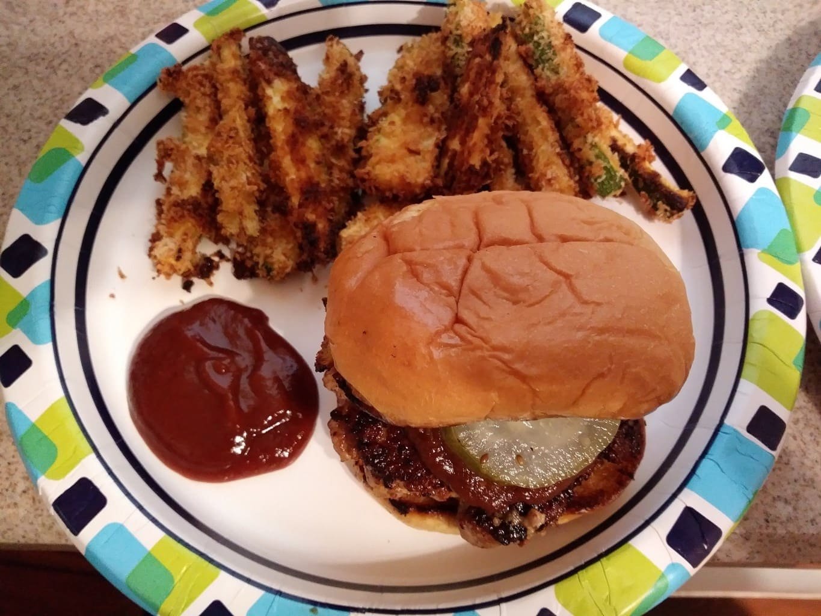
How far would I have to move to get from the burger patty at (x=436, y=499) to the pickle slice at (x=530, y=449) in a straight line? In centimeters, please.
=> 3.7 centimeters.
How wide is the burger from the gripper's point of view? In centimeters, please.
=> 10.4 centimeters.
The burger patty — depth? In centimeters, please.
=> 25.2 centimeters.
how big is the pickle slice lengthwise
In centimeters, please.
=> 4.8 centimeters.
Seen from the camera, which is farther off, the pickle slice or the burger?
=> The pickle slice.
